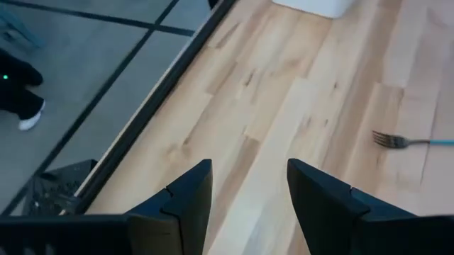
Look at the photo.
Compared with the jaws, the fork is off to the right.
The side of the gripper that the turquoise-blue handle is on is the right.
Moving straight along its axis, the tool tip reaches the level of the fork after 22 cm.
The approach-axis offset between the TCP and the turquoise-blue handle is 21 cm.
